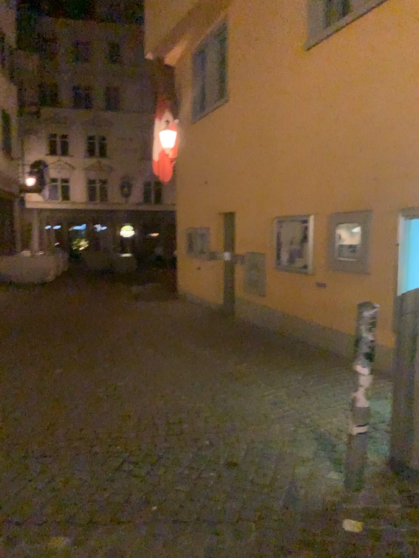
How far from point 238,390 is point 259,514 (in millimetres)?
2111

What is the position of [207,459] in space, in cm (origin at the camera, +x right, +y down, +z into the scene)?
(-1, 129, 321)

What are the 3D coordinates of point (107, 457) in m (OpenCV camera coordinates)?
(-0.71, 1.30, 3.27)

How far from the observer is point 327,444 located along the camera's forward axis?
11.3 ft

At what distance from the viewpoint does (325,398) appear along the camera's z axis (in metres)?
4.40

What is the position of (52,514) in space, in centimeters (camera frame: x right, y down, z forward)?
(-87, 135, 261)

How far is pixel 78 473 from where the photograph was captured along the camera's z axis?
3064 millimetres

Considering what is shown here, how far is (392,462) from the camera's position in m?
2.99

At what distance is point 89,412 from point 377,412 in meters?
2.41

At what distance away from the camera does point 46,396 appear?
4449mm

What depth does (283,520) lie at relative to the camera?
8.31ft

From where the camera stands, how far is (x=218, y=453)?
3.31 metres

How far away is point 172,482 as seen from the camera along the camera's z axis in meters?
2.94

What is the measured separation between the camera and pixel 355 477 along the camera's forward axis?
2977 millimetres
